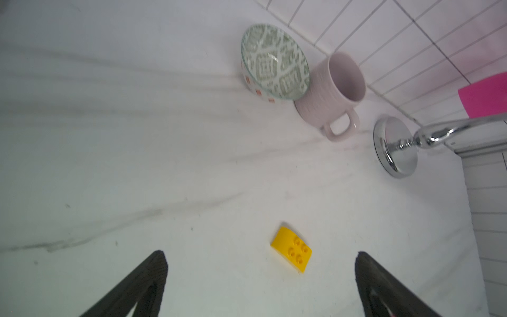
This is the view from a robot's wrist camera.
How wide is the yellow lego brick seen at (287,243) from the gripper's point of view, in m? Approximately 0.033 metres.
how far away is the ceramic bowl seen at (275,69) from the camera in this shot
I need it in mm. Approximately 308 millimetres.
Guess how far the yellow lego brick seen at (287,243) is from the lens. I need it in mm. Approximately 254 millimetres.
